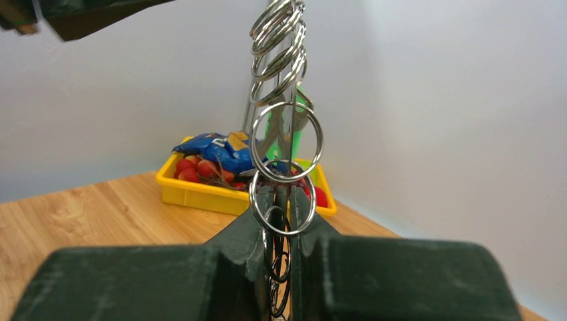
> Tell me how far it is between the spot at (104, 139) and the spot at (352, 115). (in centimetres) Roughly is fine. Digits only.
58
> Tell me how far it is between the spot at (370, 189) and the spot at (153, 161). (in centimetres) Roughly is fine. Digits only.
56
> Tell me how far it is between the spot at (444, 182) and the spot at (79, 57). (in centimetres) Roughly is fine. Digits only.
78
